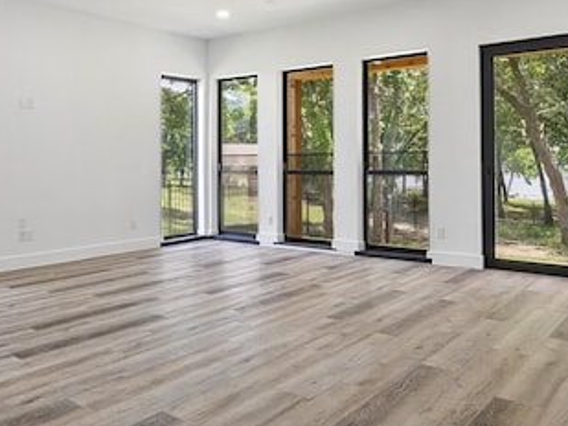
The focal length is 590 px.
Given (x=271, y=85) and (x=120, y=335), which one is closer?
(x=120, y=335)

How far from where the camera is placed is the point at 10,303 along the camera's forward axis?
456 cm

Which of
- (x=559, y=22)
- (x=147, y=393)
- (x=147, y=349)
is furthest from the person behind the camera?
(x=559, y=22)

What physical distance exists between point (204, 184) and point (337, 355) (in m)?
5.30

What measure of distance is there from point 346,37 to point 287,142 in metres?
1.61

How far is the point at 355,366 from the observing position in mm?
3402

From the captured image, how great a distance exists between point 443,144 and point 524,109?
0.85m

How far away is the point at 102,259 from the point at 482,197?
4.19 meters

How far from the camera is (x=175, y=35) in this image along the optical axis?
7791 mm

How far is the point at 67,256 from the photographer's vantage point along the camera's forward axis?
6.49 metres

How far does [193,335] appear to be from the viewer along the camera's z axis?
152 inches

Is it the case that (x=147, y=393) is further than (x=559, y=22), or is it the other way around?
(x=559, y=22)

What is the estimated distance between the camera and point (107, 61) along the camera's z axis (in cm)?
684

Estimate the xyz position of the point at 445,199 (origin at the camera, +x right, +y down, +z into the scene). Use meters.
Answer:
(1.70, -0.17, 6.62)

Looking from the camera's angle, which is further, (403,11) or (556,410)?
(403,11)

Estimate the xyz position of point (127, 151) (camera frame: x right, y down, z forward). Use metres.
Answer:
(-1.97, -0.77, 7.18)

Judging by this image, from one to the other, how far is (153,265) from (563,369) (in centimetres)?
412

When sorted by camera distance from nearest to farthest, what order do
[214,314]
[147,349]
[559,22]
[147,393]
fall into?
[147,393] → [147,349] → [214,314] → [559,22]

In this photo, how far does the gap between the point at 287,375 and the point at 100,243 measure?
4.31 m

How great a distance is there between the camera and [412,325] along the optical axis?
167 inches

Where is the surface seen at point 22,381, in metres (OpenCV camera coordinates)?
(-1.35, 0.87, 3.01)

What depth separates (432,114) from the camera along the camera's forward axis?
21.8 ft

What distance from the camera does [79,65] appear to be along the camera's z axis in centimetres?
651
